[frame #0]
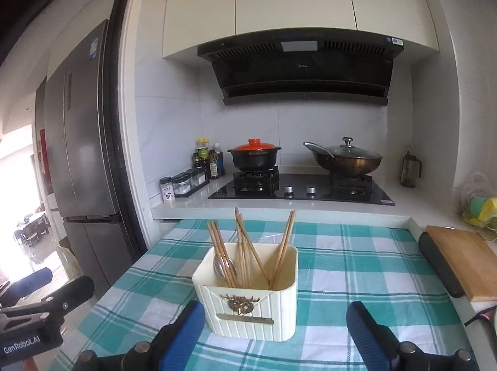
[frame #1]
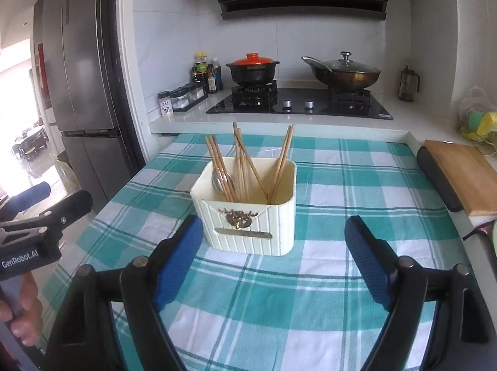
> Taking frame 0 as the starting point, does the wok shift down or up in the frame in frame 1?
Up.
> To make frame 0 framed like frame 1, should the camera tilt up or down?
Down.
